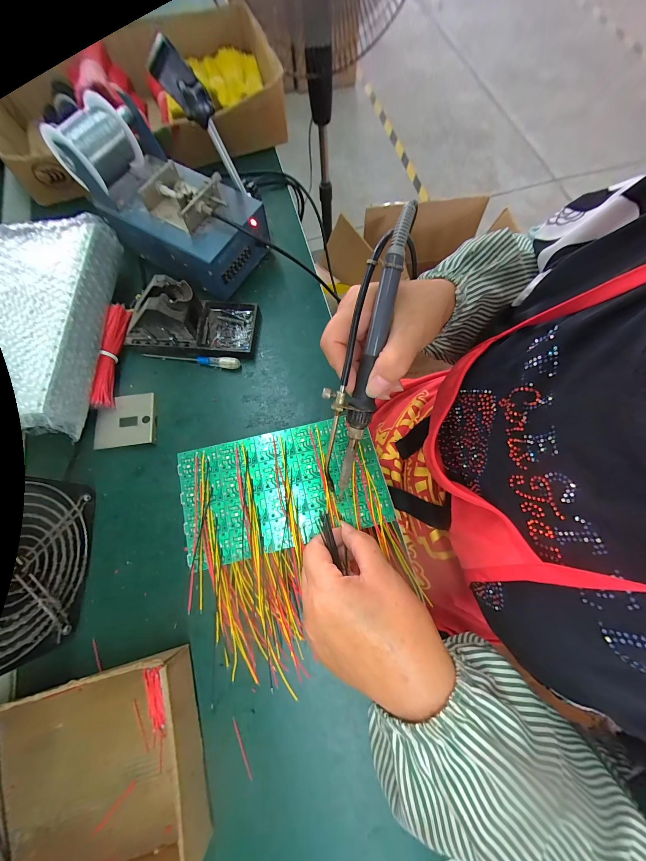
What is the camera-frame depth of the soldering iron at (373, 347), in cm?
21.1
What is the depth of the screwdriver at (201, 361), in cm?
36.4
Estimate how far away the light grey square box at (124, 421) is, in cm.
34.2
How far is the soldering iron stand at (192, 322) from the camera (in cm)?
35.0
